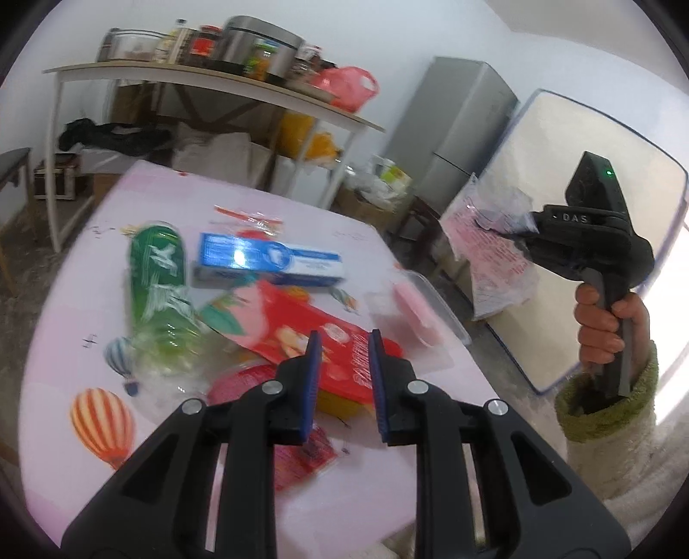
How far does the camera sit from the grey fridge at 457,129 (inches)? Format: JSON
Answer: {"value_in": 61.8}
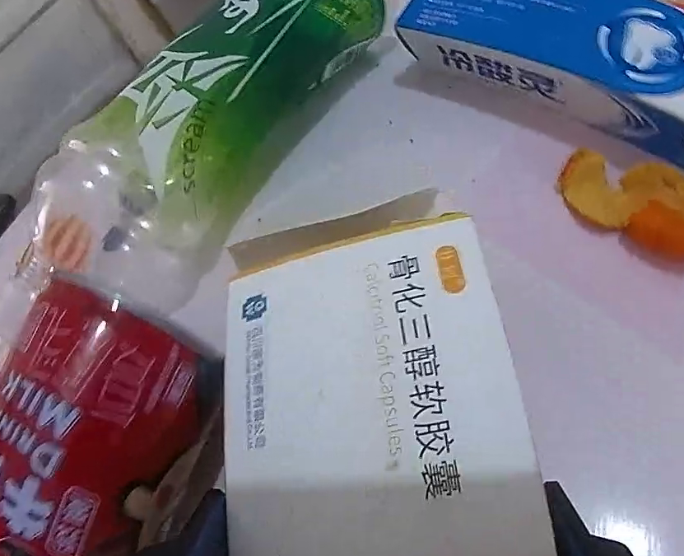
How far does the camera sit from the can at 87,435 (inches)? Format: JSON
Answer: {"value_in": 4.0}
